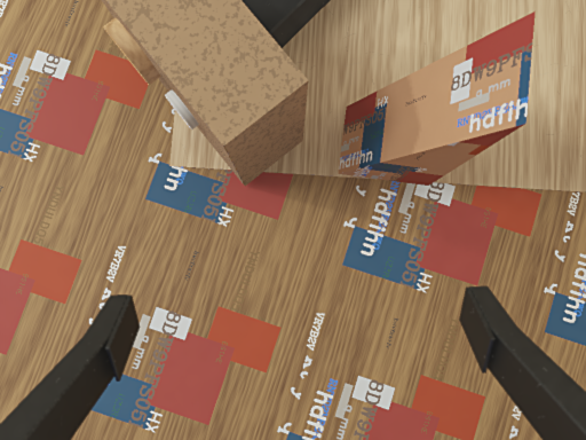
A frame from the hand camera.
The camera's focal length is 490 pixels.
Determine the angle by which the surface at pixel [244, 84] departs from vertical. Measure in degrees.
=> 90
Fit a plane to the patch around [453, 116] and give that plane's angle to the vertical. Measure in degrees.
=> 24
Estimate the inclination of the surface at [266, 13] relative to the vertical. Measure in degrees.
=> 90
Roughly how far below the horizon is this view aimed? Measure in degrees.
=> 84
